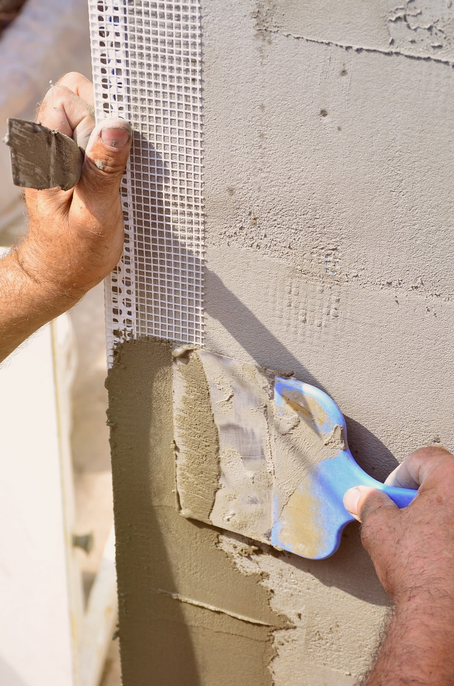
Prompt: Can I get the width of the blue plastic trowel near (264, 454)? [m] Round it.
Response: ~0.14 meters

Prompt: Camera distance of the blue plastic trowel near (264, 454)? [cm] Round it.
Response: ~74 centimeters

